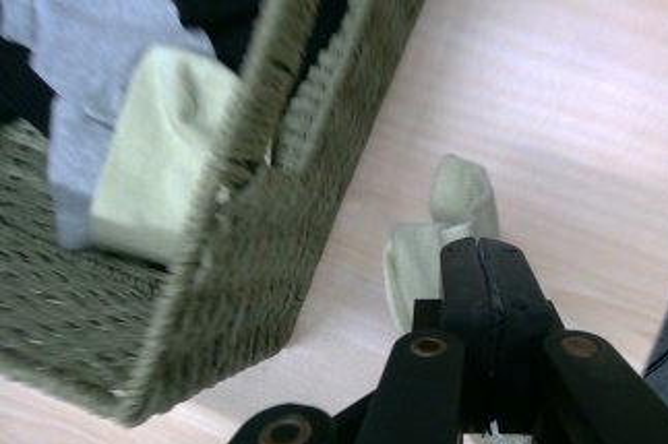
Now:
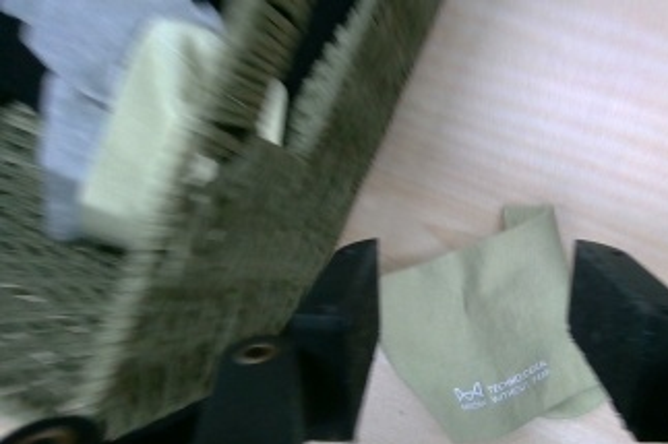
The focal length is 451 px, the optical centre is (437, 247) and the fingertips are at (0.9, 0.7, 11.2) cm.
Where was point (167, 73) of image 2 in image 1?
[163, 93]
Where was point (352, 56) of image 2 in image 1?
[336, 89]
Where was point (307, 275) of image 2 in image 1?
[299, 274]
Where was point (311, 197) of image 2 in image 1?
[304, 208]
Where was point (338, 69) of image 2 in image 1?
[324, 101]
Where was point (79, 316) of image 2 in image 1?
[102, 316]
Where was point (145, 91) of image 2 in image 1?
[145, 112]
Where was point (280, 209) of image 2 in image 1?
[279, 221]
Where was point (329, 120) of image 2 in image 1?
[318, 144]
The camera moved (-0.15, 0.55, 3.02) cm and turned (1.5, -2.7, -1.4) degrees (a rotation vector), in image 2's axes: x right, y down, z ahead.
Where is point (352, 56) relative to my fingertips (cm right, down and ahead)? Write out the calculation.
Match in image 1: (336, 89)
Lens distortion: small
With the camera's turn undone = (336, 89) rotated by (-1.5, 2.7, 1.4) degrees = (363, 101)
Disparity in y = 101 − 56 = 45 px
Pixels from centre = 101 − 247 = -146 px
Depth = (focal length × move down − pixels from centre × move ahead) / disparity = (451 × 0.55 − (-146) × 3.02) / 45 = (248.05 − (-440.92)) / 45 = 688.97 / 45 = 15.3 cm
Right of the camera = (x − centre x) × depth / focal length = (352 − 437) × 15.3 / 451 = -2.9 cm
Down from the camera = (y − centre y) × depth / focal length = (56 − 247) × 15.3 / 451 = -6.5 cm
Offset = (right, down, depth) − fingertips = (-2.9, -6.5, 15.3) − (0.9, 0.7, 11.2) = (-3.8, -7.2, 4.1) cm
If I closed now, would that point be between the fingertips? no
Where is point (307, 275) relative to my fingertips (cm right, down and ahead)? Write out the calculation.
Match in image 1: (299, 274)
Lens distortion: small
With the camera's turn undone = (299, 274) rotated by (-1.5, 2.7, 1.4) degrees = (321, 282)
Disparity in x = 321 − 307 = 14 px
Pixels from centre = 321 − 437 = -116 px
Depth = (focal length × move right − pixels from centre × move ahead) / disparity = (451 × (-0.15) − (-116) × 3.02) / 14 = (-67.65 − (-350.32)) / 14 = 282.67 / 14 = 20.2 cm
Right of the camera = (x − centre x) × depth / focal length = (307 − 437) × 20.2 / 451 = -5.8 cm
Down from the camera = (y − centre y) × depth / focal length = (275 − 247) × 20.2 / 451 = 1.3 cm
Offset = (right, down, depth) − fingertips = (-5.8, 1.3, 20.2) − (0.9, 0.7, 11.2) = (-6.7, 0.6, 9.0) cm
If I closed now, would that point be between the fingertips? no
